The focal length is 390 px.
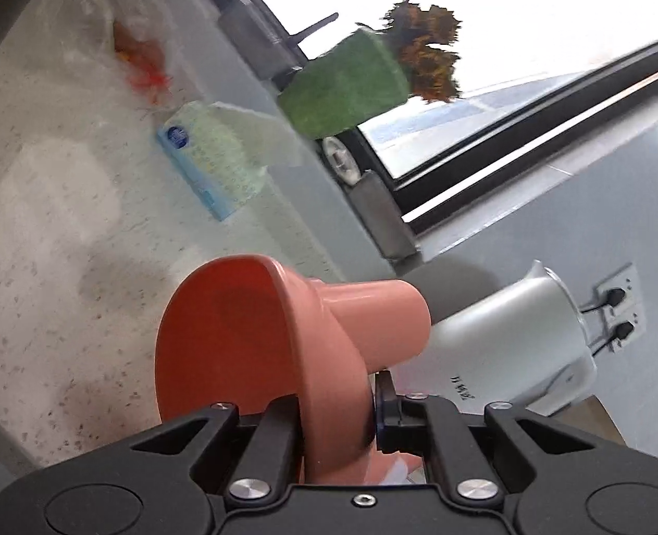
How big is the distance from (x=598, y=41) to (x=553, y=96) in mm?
208

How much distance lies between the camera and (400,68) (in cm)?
41.7

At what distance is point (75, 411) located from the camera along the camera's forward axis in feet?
0.487

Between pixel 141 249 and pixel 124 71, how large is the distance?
250mm

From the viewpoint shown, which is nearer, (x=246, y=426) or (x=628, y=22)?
(x=246, y=426)

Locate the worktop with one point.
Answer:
(16, 252)

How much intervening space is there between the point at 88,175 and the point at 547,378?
50.4 centimetres

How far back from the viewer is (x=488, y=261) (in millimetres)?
490

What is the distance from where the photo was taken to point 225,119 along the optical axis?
0.361 metres

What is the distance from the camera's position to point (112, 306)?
0.210m

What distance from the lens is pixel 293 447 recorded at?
7.9 cm

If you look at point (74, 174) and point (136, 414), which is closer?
point (136, 414)

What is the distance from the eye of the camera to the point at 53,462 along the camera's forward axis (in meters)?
0.122

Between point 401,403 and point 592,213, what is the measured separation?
1.647 feet

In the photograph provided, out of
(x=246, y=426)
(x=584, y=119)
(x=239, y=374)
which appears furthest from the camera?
(x=584, y=119)

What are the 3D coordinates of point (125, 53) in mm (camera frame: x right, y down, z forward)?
(-249, -256, 367)

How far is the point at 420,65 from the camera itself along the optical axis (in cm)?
40.6

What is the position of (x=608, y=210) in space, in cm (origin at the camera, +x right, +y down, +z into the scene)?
(39.3, -8.7, 44.4)

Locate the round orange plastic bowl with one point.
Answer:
(230, 341)
